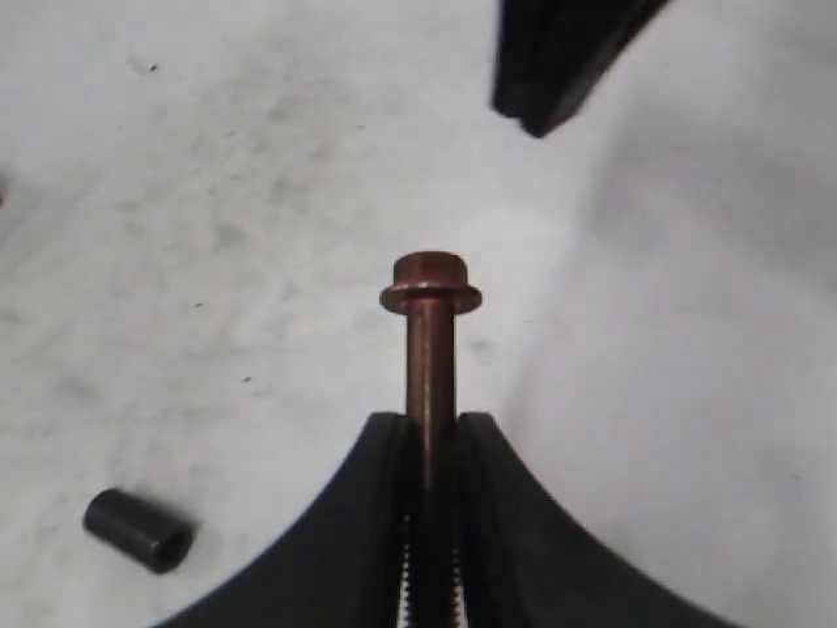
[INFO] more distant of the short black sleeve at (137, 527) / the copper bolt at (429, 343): the short black sleeve
